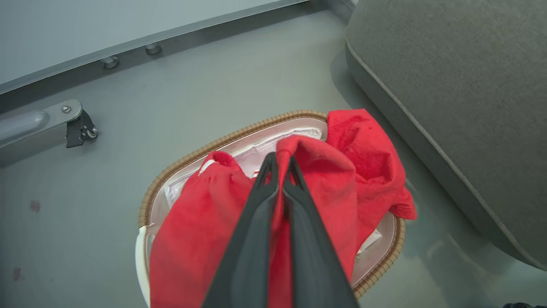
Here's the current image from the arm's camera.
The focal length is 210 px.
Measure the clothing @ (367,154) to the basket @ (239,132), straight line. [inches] 6.6 in
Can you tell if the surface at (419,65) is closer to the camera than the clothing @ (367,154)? No
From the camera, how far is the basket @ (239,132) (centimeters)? 28.5 cm
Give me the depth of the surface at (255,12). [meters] 0.523 m
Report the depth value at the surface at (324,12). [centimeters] 64.4 cm
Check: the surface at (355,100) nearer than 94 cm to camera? Yes
